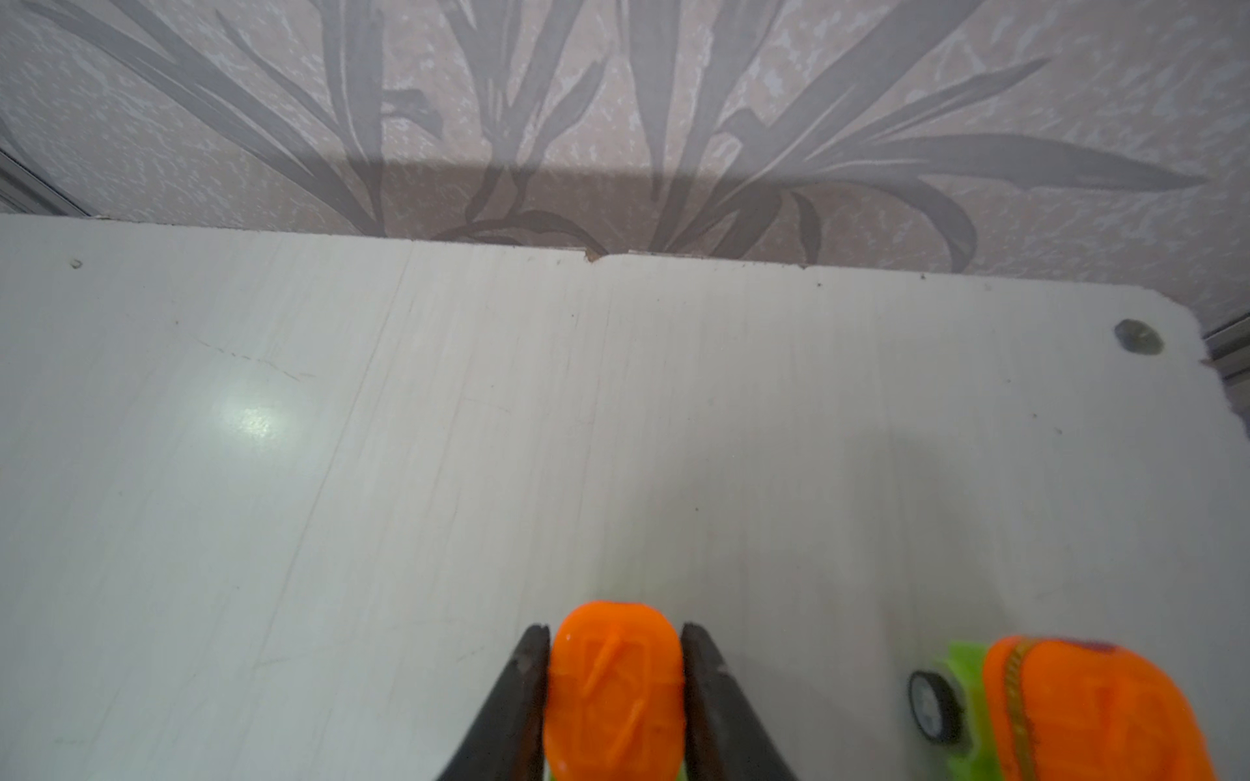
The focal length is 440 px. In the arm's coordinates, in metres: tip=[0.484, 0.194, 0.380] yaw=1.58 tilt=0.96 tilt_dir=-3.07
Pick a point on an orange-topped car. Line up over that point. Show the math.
Orange-topped car: pixel (612, 690)
Spot straight below the gripper: (603, 645)
Offset right in the image ~ 0.003 m
Offset up in the image ~ -0.006 m
Image right, in the arm's axes = (cos(yaw), sin(yaw)) = (cos(1.58), sin(1.58)) = (-0.009, 1.000)
Image up, in the arm's axes = (-sin(yaw), cos(yaw)) = (-1.000, -0.009)
Move = offset right * image right + offset up * image up = 0.003 * (-0.009, 1.000) + (-0.006) * (-1.000, -0.009) = (0.006, 0.003) m
Target = tip + move = (0.484, 0.194) + (0.006, 0.003) = (0.490, 0.197) m
Length of the move = sqrt(0.006**2 + 0.003**2) = 0.007 m
Already lined up (within 0.02 m)? 0.007 < 0.02, so yes
